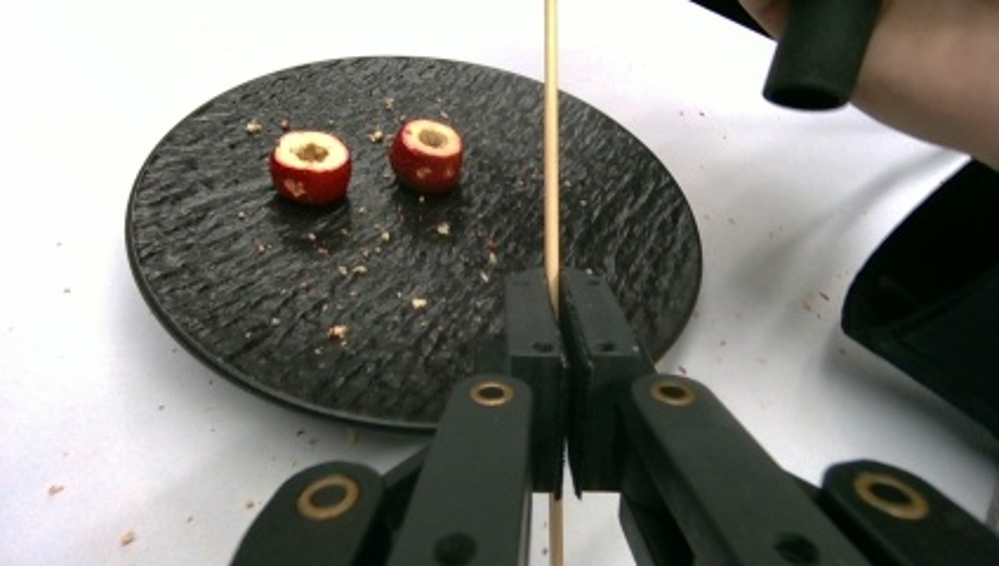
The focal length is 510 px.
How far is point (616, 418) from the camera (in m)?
0.074
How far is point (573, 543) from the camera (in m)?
0.138
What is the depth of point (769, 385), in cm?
18.6
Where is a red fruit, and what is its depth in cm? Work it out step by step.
Position in the image: (309, 156)
Endpoints: (269, 167), (349, 167)
Apparent span = 349 - 269 = 80 px
Actual span ≈ 2.8 cm
Depth = focal length * actual span / apparent span = 510 * 2.8 / 80 = 17.9 cm
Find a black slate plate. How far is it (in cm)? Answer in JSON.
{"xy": [248, 260], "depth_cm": 16.8}
